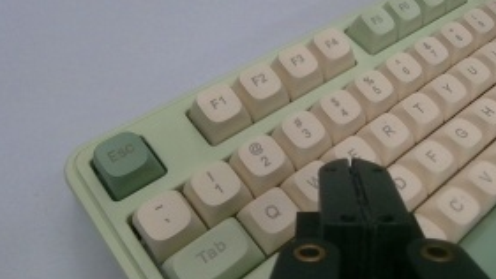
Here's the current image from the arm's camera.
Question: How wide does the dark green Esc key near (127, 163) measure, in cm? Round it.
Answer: Somewhere near 2 cm.

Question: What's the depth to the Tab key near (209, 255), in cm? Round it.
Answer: Around 12 cm.

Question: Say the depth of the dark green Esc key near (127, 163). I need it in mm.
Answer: About 131 mm.

